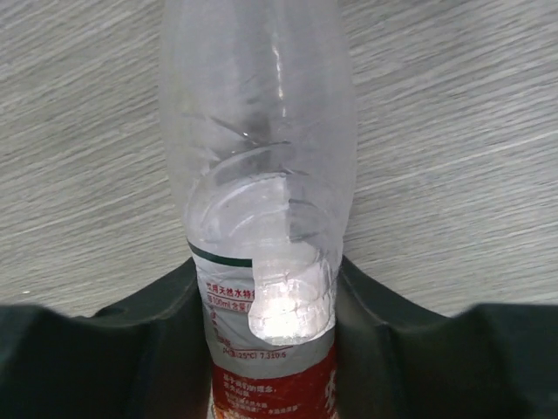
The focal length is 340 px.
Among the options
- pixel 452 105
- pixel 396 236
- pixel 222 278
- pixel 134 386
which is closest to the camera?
pixel 134 386

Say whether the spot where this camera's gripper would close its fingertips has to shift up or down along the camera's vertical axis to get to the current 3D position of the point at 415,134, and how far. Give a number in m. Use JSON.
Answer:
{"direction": "up", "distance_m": 0.047}

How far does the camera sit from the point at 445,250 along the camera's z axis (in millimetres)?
149

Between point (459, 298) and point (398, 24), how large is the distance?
4.71 inches

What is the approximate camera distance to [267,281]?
88mm

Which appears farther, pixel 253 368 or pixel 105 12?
pixel 105 12

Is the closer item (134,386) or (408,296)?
(134,386)

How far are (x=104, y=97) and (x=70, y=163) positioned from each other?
0.124 ft

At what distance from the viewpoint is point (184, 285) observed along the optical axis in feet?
0.309

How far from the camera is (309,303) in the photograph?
92 mm

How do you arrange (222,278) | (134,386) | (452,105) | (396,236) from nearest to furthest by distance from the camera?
(134,386), (222,278), (452,105), (396,236)

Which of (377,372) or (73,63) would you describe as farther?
(73,63)

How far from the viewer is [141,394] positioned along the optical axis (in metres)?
0.064

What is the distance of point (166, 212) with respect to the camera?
0.528ft

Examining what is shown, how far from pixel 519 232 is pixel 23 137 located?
224 mm

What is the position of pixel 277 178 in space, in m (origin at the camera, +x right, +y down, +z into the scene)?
(-0.001, -0.008, 0.086)

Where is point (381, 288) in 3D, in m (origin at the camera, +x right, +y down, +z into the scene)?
(0.028, 0.022, 0.094)

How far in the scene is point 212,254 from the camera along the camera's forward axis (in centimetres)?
8.7

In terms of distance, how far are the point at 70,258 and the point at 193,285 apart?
0.395ft

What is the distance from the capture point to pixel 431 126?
0.432ft

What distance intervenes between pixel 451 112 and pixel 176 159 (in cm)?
11.2

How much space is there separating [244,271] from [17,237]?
0.159 meters

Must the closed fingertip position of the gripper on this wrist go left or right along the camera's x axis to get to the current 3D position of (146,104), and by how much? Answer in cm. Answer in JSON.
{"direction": "left", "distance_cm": 5.4}

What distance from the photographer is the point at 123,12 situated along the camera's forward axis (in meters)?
0.132

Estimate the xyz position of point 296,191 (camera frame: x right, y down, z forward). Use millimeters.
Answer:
(4, -4, 87)

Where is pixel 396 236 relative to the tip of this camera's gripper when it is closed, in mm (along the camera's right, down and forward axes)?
(54, -6, 0)

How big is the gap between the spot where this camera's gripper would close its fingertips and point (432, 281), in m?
0.074
